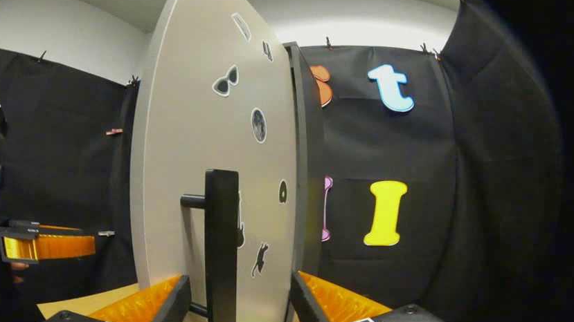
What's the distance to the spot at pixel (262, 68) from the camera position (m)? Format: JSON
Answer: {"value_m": 0.30}
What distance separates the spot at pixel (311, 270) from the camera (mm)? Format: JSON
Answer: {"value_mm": 498}
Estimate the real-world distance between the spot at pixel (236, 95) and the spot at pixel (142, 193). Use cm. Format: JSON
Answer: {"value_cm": 15}
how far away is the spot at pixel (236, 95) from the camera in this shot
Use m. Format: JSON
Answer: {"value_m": 0.22}
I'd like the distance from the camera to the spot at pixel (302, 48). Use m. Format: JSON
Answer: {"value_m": 1.05}
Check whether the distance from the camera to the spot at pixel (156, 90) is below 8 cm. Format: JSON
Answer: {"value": false}
